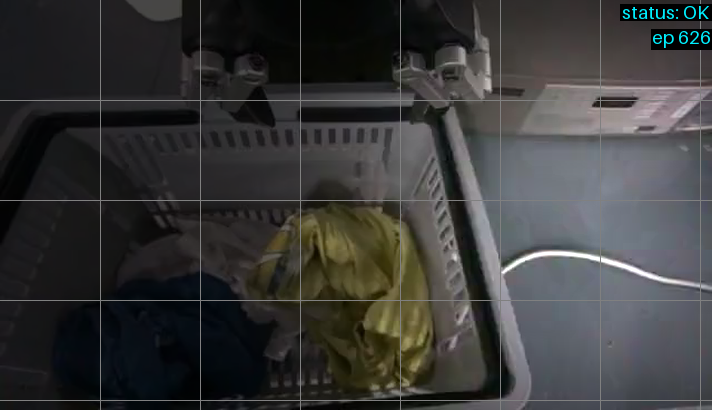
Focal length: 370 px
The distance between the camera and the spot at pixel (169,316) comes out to 47.9 cm.
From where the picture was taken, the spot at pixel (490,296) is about 34.1 cm away.
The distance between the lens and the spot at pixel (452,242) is 42.1 cm.
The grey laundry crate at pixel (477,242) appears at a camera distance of 36.5 cm.
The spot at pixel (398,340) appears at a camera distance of 45.8 cm.
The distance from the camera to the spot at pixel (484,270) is 35.1 cm.
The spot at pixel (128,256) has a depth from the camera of 56.6 cm.
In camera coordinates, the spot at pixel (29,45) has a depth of 78.6 cm.
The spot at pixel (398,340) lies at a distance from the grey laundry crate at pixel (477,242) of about 17.5 cm.
